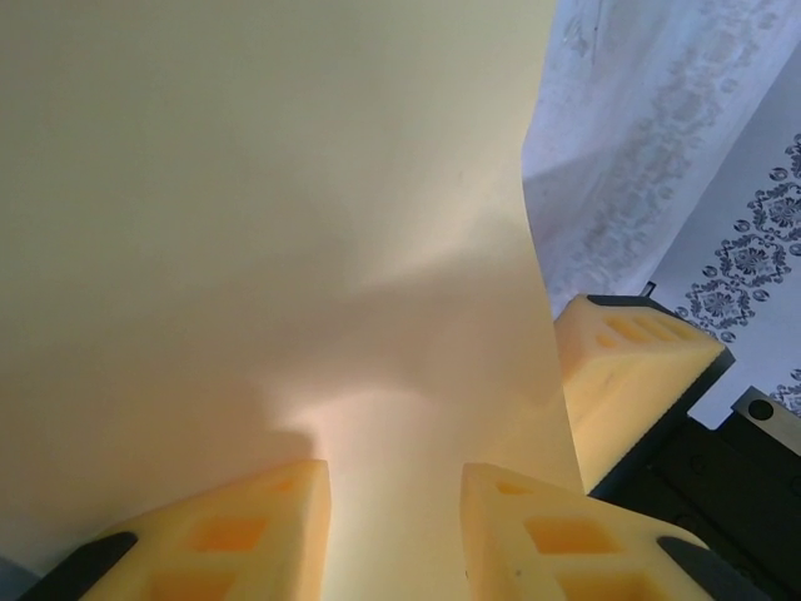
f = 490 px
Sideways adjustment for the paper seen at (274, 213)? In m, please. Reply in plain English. The lateral offset of the paper seen at (274, 213) from the gripper fingertips is 0.014 m to the left.
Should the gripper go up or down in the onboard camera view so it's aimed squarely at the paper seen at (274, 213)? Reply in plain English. In the wrist camera frame, the gripper points at the paper seen at (274, 213) by going up.
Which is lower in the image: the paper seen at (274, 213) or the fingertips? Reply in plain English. In the image, the fingertips appear lower than the paper seen at (274, 213).
